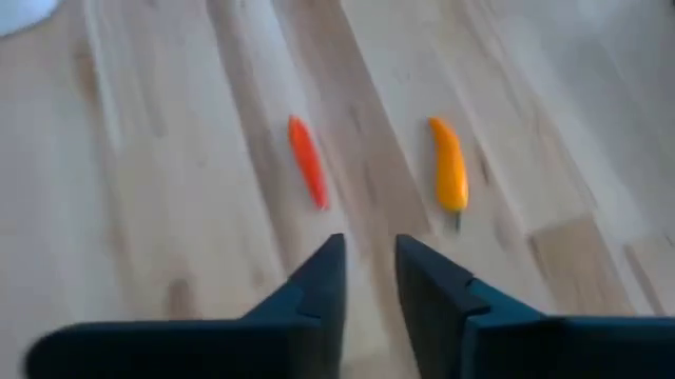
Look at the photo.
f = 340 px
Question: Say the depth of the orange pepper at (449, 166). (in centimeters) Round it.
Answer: Around 19 cm.

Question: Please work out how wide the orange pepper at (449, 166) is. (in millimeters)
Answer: Around 17 mm.

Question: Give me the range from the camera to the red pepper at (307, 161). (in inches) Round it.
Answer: Around 8 in.

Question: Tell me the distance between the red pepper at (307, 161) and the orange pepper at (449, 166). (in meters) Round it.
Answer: Around 0.08 m.

